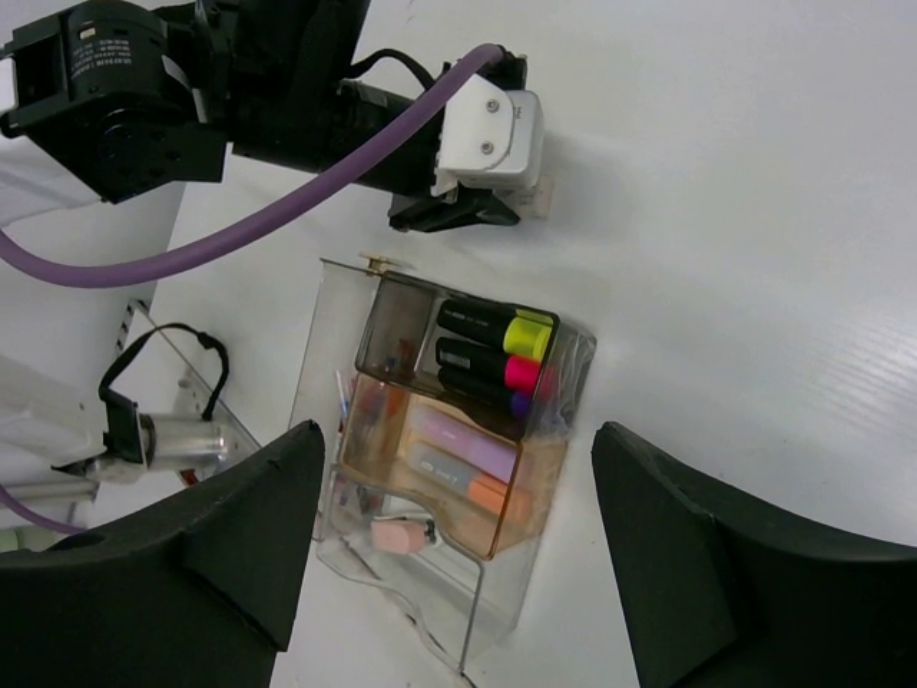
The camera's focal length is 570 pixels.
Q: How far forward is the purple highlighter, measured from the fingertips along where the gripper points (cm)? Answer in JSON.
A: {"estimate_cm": 13.4}
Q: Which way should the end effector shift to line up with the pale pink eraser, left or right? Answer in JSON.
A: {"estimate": "left"}
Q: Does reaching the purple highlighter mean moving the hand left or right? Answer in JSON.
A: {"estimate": "right"}
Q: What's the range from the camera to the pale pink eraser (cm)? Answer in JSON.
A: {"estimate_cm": 43.7}
